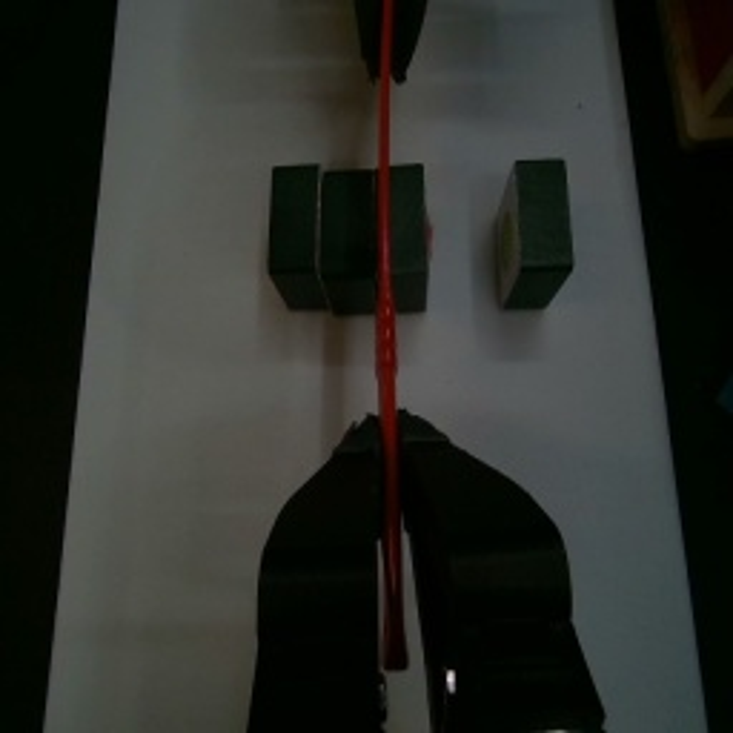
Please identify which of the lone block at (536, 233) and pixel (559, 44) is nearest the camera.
The lone block at (536, 233)
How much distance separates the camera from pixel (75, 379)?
About 0.220 meters
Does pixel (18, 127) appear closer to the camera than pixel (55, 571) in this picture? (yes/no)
No
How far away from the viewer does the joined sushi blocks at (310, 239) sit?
About 0.182 meters
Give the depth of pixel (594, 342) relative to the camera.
About 0.203 meters
